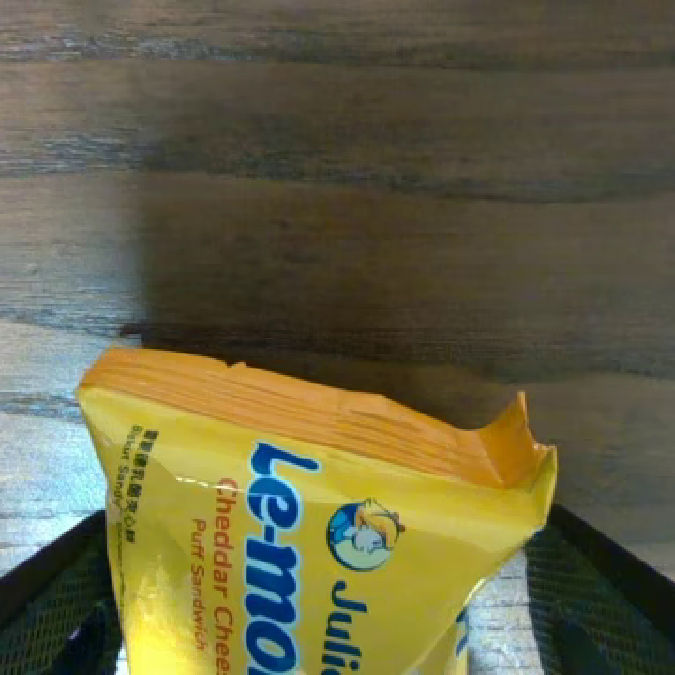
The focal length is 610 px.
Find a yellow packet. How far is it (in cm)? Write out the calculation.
Position in the image: (319, 516)
Edge pixels: (107, 511), (546, 511)
Size in the image = 546 - 107 = 439 px
Physical size ~ 5.4 cm
Depth = focal length * physical size / size in the image = 610 * 5.4 / 439 = 7.5 cm
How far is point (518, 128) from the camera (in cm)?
8.2
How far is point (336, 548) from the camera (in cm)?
7.0
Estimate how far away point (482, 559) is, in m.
0.070
